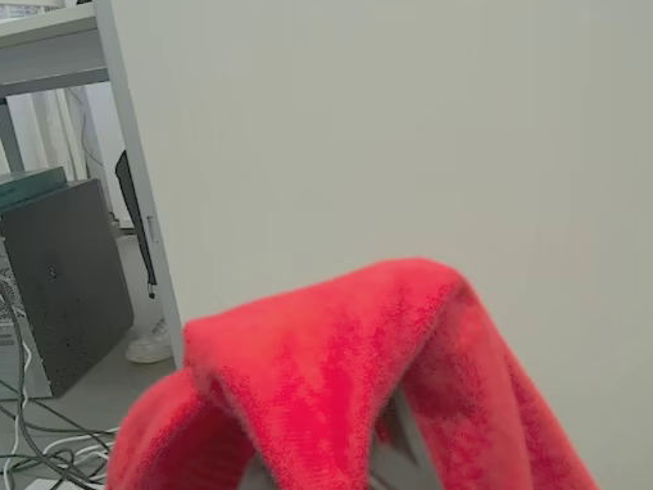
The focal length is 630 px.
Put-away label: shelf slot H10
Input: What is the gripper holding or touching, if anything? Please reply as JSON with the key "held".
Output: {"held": "a soft red cloth"}
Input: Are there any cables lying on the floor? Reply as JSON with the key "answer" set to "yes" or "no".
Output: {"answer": "yes"}
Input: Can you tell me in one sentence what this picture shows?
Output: A soft red cloth is draped in the foreground in front of a plain pale panel, with a desk, a dark box, tangled cables and a white shoe visible on the left.
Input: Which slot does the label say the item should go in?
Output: Slot H10
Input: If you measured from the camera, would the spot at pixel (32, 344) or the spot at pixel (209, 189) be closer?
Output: The spot at pixel (209, 189)
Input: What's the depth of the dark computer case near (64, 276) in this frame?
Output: 1533 mm
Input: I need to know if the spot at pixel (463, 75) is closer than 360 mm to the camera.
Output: Nope
